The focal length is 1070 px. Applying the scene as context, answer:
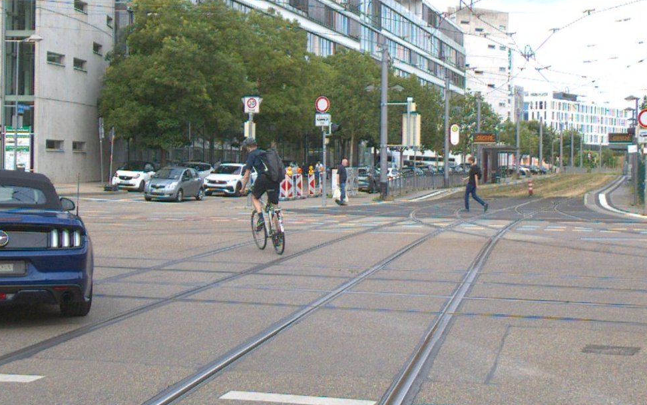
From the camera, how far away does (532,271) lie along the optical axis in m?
16.1

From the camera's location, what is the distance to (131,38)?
5998 cm

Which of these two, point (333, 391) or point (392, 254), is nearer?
point (333, 391)

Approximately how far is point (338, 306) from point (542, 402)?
4.86 metres

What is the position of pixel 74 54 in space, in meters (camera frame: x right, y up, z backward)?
(-13.49, 7.67, -57.83)

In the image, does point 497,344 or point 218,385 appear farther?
point 497,344

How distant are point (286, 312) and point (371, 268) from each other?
16.4 ft

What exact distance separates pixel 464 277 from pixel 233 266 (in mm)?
3449

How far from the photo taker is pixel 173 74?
185 ft

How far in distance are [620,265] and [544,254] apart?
2.21 meters

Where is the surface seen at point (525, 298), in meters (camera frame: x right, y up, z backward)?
(2.36, -1.06, -12.63)

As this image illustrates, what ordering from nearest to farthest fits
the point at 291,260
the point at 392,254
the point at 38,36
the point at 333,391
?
1. the point at 333,391
2. the point at 291,260
3. the point at 392,254
4. the point at 38,36

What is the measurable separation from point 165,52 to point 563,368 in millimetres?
49490

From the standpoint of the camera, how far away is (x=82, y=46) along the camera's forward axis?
5903 centimetres

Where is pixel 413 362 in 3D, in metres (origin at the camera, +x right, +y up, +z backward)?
(0.70, -1.19, -8.54)

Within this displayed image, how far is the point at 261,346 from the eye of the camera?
920 centimetres

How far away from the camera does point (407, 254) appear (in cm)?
1868

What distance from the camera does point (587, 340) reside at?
9616 mm

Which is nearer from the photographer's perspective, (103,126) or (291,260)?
(291,260)

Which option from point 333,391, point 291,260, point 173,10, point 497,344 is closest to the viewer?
point 333,391

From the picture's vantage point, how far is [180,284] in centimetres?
1364

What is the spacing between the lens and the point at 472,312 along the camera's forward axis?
37.6ft

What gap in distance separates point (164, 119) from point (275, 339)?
164 feet
